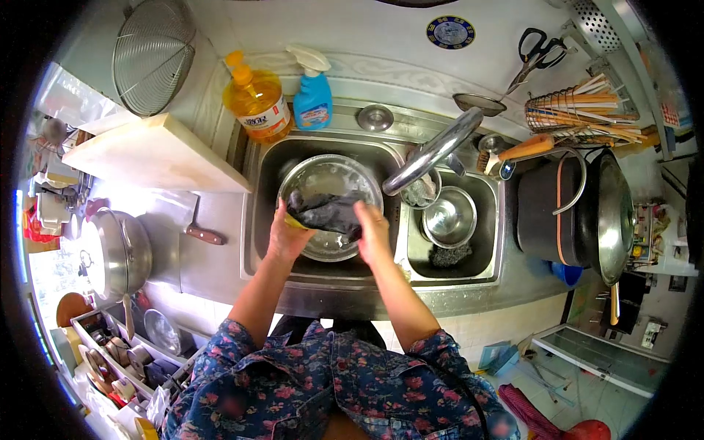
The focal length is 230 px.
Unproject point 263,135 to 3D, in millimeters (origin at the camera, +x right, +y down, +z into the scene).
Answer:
(-220, -177, 456)

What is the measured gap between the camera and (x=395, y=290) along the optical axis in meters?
0.40

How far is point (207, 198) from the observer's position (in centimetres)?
49.6

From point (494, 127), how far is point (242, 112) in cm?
65.2

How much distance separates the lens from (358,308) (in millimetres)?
581

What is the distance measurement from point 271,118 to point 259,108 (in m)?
0.04

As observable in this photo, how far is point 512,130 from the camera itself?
52.0 cm

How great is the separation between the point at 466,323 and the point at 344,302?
1.35 m

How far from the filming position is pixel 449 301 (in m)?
0.57

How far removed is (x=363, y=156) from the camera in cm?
82.7

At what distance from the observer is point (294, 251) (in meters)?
0.45

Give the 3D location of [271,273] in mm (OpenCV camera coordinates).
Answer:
(-165, 112, 382)

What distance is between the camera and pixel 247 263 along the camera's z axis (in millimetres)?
510

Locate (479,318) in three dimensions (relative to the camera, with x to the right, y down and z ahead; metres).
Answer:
(0.898, 0.800, 1.408)

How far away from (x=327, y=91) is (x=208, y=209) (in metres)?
0.42

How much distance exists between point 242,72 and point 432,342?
57.3cm

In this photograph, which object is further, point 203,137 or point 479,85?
point 479,85

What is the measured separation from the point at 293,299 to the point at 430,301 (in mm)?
368

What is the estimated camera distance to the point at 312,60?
0.30 metres
